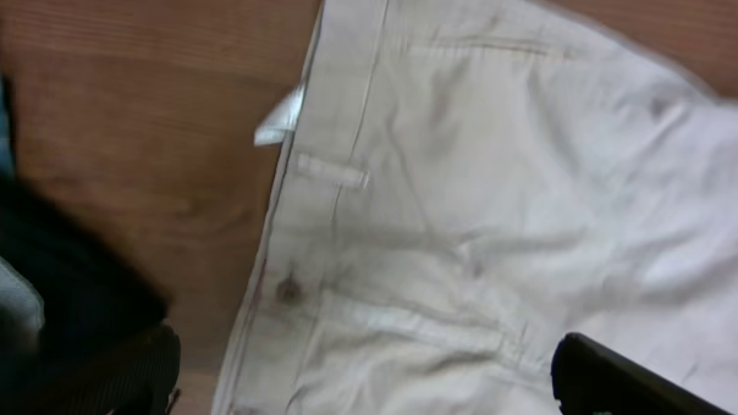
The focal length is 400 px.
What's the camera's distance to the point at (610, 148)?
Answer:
About 29.9 centimetres from the camera.
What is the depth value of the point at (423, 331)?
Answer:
It's about 29.6 centimetres away.
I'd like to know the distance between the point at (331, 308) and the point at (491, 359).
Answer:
Around 13.0 centimetres.
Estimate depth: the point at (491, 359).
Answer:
Roughly 30.4 centimetres from the viewpoint.
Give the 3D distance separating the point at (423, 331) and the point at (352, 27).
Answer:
Approximately 22.4 centimetres.
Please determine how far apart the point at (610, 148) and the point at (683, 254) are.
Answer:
~10.8 centimetres
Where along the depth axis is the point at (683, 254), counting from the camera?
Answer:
That's 31.3 centimetres.
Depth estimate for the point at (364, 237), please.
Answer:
The point at (364, 237) sits about 28.6 centimetres away.
